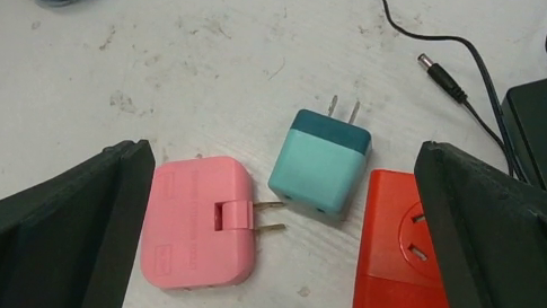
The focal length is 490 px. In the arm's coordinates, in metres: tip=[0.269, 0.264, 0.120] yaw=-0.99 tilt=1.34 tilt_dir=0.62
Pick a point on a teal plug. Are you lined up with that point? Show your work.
Teal plug: at (321, 161)
Spot straight below the gripper: (324, 226)
Gap right in the image ~ 0.002 m
Gap up in the image ~ 0.026 m
Image right, in the arm's axes = (cos(yaw), sin(yaw)) = (cos(-0.99), sin(-0.99)) = (0.549, -0.836)
Image up, in the arm's axes = (-sin(yaw), cos(yaw)) = (0.836, 0.549)
Move = gap right * image right + gap up * image up = 0.002 * (0.549, -0.836) + 0.026 * (0.836, 0.549) = (0.023, 0.013) m
New position = tip + move = (0.269, 0.264) + (0.023, 0.013) = (0.292, 0.277) m
Length of the move = sqrt(0.023**2 + 0.013**2) = 0.026 m
Lined up (within 0.02 m)? 0.026 >= 0.02, so no
